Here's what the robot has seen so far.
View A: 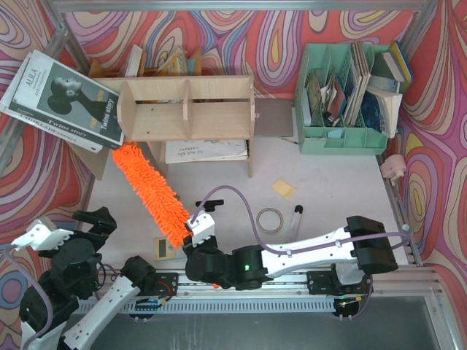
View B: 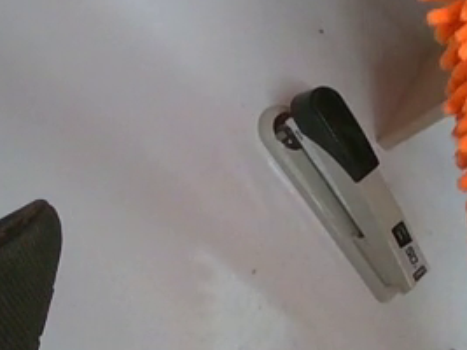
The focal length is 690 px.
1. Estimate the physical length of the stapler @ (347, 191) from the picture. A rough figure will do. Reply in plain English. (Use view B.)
I'd guess 14 cm.
